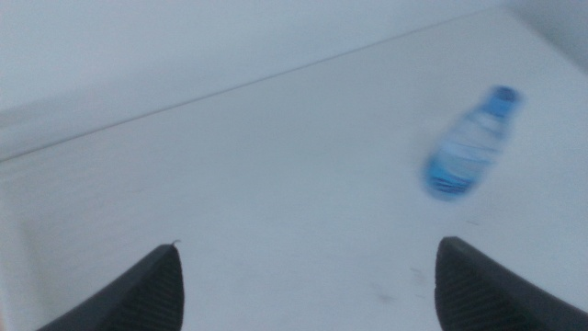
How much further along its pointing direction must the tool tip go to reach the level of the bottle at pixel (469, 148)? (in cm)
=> 32 centimetres.
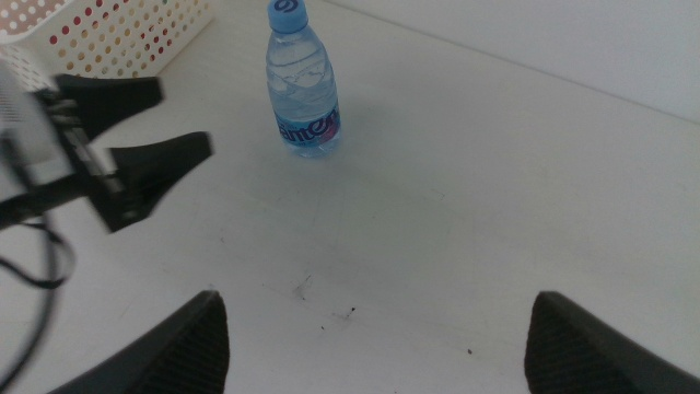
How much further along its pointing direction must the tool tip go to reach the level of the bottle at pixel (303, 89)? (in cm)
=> 36 centimetres.
